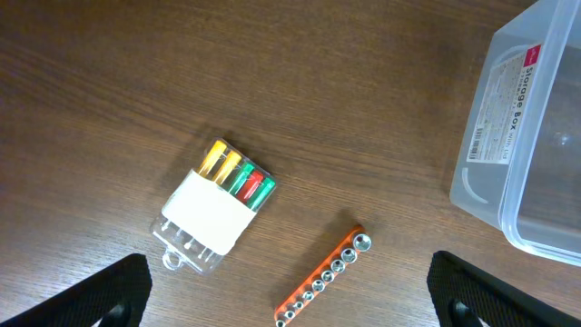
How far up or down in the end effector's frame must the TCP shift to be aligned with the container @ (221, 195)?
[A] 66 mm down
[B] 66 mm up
A
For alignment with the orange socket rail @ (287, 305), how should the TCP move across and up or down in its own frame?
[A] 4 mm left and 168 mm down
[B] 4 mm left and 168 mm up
A
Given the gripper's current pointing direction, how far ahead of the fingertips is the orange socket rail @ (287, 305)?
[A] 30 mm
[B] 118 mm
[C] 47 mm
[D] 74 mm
B
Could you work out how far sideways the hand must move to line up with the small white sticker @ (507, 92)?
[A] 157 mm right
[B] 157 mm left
A
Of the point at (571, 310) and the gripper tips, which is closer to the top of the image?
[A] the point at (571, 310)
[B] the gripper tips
B
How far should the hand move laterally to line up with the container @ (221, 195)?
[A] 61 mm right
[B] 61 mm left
B
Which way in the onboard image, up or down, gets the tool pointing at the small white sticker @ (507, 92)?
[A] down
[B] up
B
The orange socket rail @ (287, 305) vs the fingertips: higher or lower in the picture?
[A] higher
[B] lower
B
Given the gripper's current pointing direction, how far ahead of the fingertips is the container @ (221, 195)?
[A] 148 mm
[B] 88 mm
A
